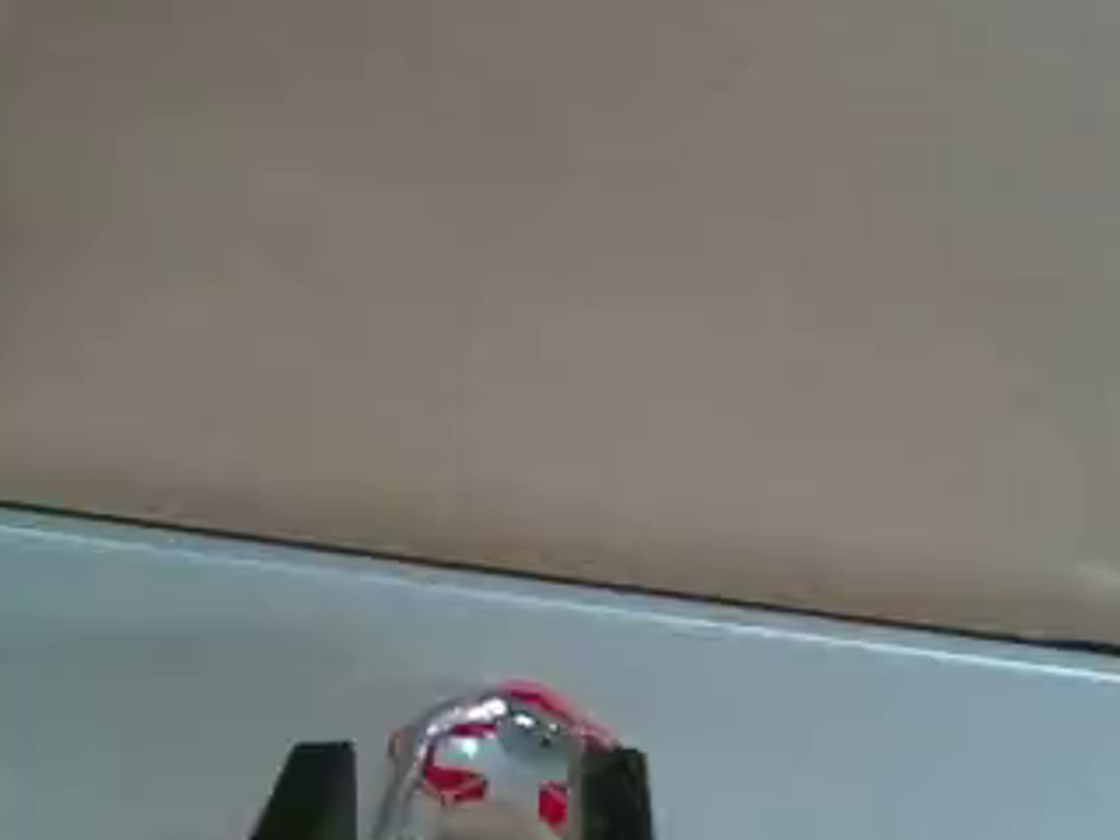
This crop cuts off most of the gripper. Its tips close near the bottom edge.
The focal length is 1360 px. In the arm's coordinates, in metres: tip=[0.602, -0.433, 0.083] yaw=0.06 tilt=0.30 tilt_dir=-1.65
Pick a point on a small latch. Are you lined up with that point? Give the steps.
Small latch: pixel (488, 771)
Where the gripper would land: (477, 794)
Gap right in the picture ≈ -0.001 m
Gap up in the picture ≈ -0.011 m
Picture right, in the arm's axes = (cos(yaw), sin(yaw)) = (cos(0.06), sin(0.06)) = (0.998, 0.060)
Picture up, in the arm's axes = (-sin(yaw), cos(yaw)) = (-0.060, 0.998)
Move = gap right × picture right + gap up × picture up = -0.001 × (0.998, 0.060) + (-0.011) × (-0.060, 0.998) = (0.000, -0.011) m
Target = tip + move = (0.602, -0.433) + (0.000, -0.011) = (0.602, -0.444) m
Distance to move = √(0.000² + (-0.011)²) = 0.011 m
Lined up (within 0.02 m)? 0.011 < 0.02, so yes
